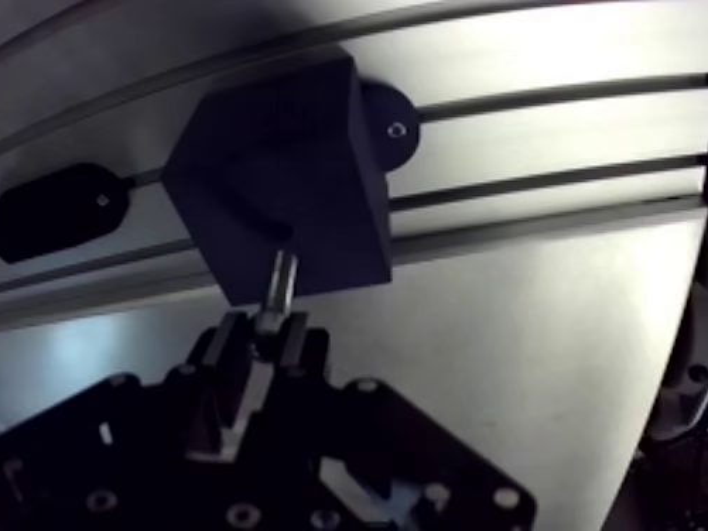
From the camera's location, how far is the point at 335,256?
21.9 centimetres

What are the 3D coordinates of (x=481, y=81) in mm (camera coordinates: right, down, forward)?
(58, -85, 235)

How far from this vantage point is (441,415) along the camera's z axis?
1.343ft

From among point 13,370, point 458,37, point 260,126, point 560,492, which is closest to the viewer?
point 260,126

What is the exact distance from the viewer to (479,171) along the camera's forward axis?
270 mm

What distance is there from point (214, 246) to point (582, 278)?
21.3cm

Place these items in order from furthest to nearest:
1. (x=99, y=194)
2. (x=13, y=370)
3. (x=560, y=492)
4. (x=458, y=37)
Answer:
(x=560, y=492), (x=13, y=370), (x=99, y=194), (x=458, y=37)

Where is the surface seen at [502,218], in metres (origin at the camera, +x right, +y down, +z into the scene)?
(0.081, -0.026, 0.290)

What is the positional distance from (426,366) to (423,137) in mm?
171

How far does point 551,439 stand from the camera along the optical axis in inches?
17.10

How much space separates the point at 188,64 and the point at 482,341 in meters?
0.24

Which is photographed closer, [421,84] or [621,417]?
[421,84]

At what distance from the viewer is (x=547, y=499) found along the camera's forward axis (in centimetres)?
53.0

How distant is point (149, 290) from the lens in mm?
332

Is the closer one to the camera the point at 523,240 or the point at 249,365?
the point at 249,365

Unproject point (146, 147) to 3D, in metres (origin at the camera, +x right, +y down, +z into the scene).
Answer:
(-0.109, -0.062, 0.265)

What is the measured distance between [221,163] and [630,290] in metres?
0.26

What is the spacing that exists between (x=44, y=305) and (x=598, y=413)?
1.459ft

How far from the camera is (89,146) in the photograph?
0.26m

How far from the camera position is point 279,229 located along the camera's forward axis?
0.21 meters

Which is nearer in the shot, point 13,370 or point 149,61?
point 149,61

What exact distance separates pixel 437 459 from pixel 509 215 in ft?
0.69

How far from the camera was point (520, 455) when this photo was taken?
455 mm
